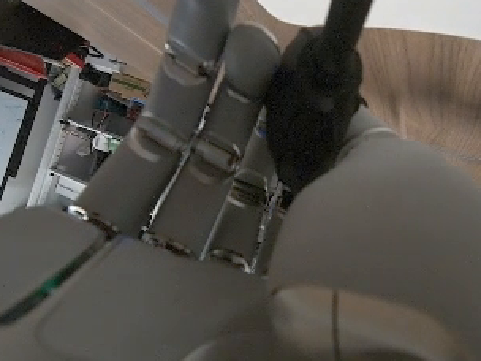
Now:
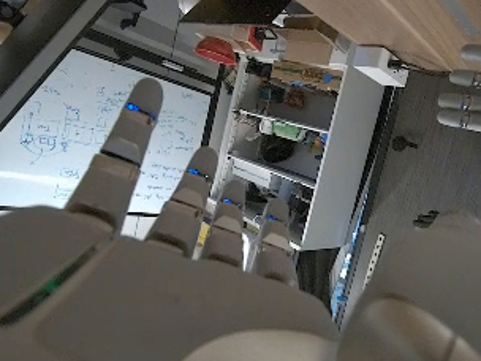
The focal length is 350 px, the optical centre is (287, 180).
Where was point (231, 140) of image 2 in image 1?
[56, 153]
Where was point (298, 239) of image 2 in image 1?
hidden
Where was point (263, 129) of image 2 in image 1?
[97, 144]
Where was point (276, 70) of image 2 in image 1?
[115, 83]
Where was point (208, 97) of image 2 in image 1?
[23, 101]
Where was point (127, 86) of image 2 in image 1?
out of view
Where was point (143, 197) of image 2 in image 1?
out of view
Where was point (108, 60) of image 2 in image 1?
out of view
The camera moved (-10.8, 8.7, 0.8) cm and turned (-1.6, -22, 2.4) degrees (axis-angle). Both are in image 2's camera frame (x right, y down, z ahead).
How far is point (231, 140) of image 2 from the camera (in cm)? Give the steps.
In image 1: (56, 153)
Lens distortion: small
Corrected for the turn = (56, 153) rotated by (1.6, 22, -2.4) degrees = (215, 154)
Parallax in x = 215 - 231 = -16 px
Pixels from centre = 215 - 287 = -72 px
Depth = (focal length * move right - pixels from centre * move ahead) / parallax = (350 * (-10.8) - (-72) * 0.8) / (-16) = (-3780 - (-57.6)) / (-16) = -3722.4 / (-16) = 232.7 cm
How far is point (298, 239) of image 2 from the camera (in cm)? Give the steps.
In image 1: hidden, so can't triangulate
Depth ≈ 193.5 cm
